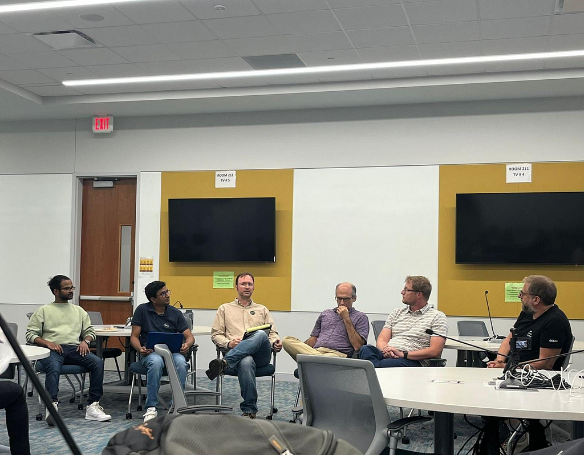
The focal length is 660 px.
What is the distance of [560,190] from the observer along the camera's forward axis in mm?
7398

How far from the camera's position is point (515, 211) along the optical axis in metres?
7.41

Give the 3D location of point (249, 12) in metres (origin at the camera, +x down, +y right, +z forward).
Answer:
(-1.77, -0.35, 5.44)

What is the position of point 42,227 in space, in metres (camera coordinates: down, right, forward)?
(0.00, -3.41, 8.98)

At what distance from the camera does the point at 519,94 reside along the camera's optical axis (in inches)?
293

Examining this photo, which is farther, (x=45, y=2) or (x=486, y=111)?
(x=486, y=111)

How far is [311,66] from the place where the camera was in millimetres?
6875

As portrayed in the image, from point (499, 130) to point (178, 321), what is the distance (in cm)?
433

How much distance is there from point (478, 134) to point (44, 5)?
487cm

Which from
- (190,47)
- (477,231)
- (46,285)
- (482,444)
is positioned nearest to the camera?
(482,444)

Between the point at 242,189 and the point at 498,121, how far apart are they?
10.5 feet

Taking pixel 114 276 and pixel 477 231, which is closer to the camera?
pixel 477 231

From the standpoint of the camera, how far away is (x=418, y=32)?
5.83m

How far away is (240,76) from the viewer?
7.15m

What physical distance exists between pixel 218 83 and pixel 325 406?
5174 mm

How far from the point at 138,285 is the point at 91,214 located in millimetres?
1267

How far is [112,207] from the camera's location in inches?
352

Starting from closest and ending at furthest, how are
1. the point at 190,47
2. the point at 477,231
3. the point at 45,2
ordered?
the point at 45,2 < the point at 190,47 < the point at 477,231

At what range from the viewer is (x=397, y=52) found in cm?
635

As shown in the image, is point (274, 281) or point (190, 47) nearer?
point (190, 47)

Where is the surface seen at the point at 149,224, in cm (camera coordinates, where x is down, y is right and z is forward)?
(-4, -187, 859)

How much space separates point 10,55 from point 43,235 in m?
3.05

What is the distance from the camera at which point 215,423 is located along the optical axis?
1319 mm
